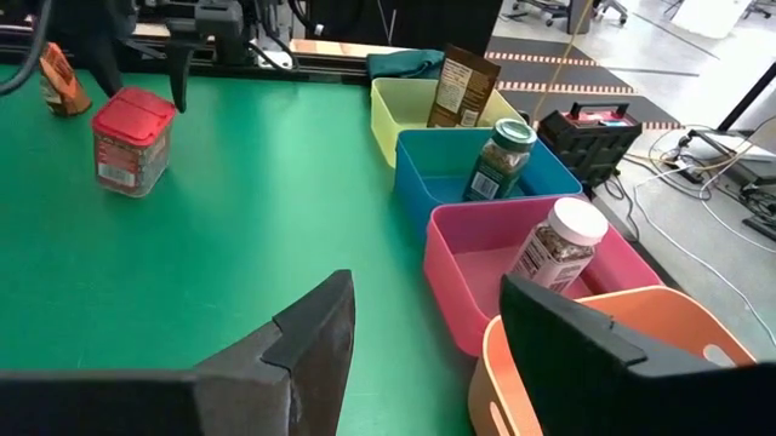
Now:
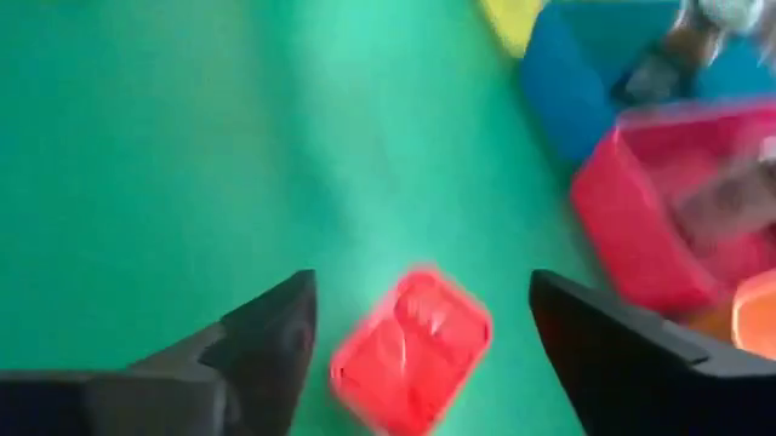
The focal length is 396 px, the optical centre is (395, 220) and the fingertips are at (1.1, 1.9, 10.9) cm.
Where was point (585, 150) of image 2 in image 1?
[428, 237]
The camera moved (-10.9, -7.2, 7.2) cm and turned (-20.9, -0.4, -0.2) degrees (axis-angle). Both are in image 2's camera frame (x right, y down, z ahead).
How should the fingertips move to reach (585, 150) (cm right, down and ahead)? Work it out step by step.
Same point in image 1: (428, 237)
Lens distortion: small
Corrected for the turn = (428, 237) rotated by (20.9, 0.4, 0.2) degrees = (433, 88)
Disparity in x = 433 − 585 = -152 px
Pixels from centre = 433 − 395 = 38 px
Depth = (focal length × move right − pixels from centre × move ahead) / disparity = (396 × (-10.9) − 38 × 7.2) / (-152) = (-4316.4 − 273.6) / (-152) = -4590 / (-152) = 30.2 cm
Right of the camera = (x − centre x) × depth / focal length = (585 − 395) × 30.2 / 396 = 14.5 cm
Down from the camera = (y − centre y) × depth / focal length = (150 − 220) × 30.2 / 396 = -5.3 cm
Offset = (right, down, depth) − fingertips = (14.5, -5.3, 30.2) − (1.1, 1.9, 10.9) = (13.4, -7.2, 19.3) cm
Would closing now pinch that exact spot? no
